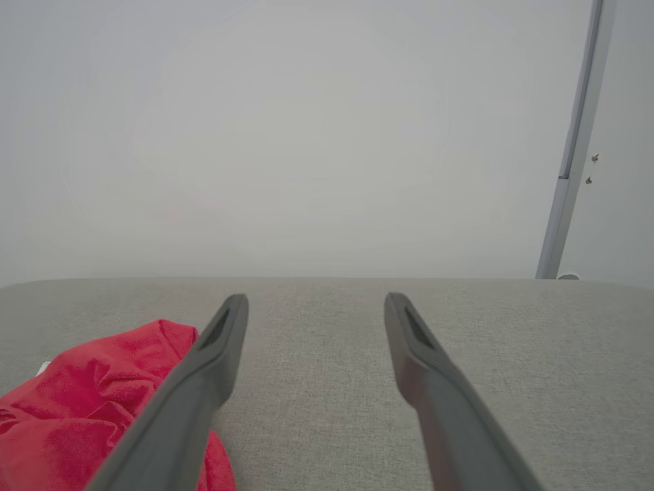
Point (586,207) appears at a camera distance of 64.7 centimeters.
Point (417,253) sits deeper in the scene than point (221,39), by 12.6 centimeters.
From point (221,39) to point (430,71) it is 32.9 centimeters.
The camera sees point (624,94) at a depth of 56.3 centimeters.
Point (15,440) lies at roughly 17.1 centimeters from the camera.
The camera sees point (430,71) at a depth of 52.0 centimeters.
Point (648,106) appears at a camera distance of 56.9 centimeters.
